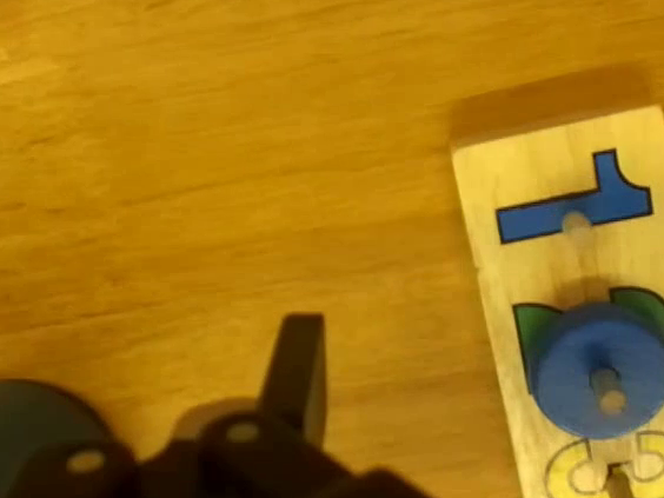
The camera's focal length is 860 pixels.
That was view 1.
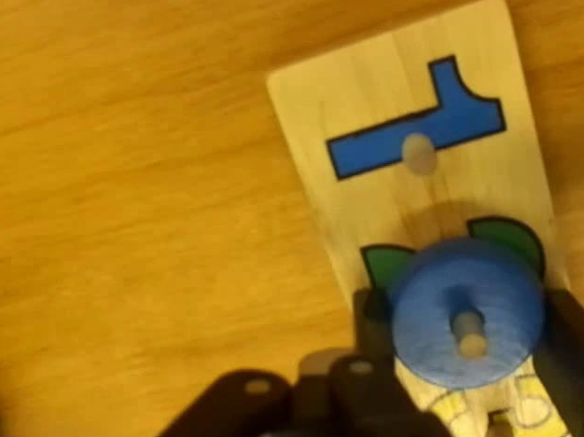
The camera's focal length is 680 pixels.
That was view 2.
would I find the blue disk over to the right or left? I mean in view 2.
right
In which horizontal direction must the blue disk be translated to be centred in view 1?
left
